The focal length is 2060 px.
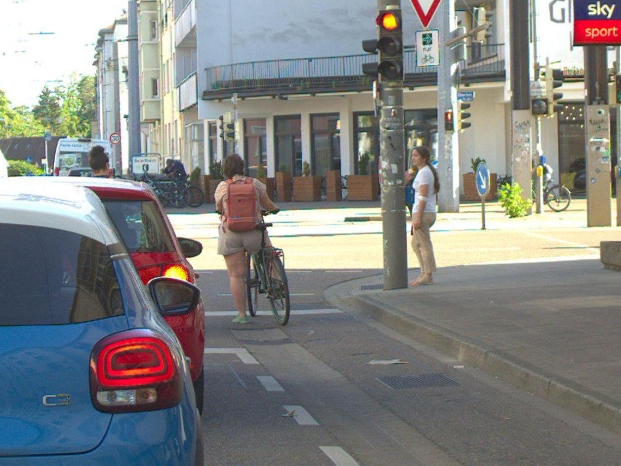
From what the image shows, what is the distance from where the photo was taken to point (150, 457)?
5678 mm

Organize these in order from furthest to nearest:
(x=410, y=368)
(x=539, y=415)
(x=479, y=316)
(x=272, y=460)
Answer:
1. (x=479, y=316)
2. (x=410, y=368)
3. (x=539, y=415)
4. (x=272, y=460)

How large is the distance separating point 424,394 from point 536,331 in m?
3.30

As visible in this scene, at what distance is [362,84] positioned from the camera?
66.7 meters

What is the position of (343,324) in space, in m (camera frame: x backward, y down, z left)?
(-20.11, 0.89, -0.32)

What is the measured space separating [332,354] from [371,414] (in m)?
4.04

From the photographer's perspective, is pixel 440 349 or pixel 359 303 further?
pixel 359 303

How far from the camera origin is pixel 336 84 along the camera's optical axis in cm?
6728

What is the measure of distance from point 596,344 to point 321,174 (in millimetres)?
52453

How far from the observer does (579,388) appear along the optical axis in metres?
12.9

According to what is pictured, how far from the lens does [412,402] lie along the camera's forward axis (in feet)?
44.4

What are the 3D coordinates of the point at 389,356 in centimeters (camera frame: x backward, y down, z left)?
(-1689, 100, -64)

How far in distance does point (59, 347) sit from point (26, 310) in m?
0.14

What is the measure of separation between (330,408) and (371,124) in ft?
188

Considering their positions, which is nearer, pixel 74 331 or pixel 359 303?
pixel 74 331

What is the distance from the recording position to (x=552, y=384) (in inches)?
534

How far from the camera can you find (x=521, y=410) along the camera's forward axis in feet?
42.0

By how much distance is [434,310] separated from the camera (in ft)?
64.3

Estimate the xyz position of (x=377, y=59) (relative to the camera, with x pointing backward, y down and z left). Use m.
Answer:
(-74.34, -6.22, -2.42)

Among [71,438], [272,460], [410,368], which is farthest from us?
[410,368]

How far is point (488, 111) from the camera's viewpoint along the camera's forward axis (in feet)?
223

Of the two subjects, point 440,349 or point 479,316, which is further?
point 479,316

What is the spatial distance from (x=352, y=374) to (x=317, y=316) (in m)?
5.54
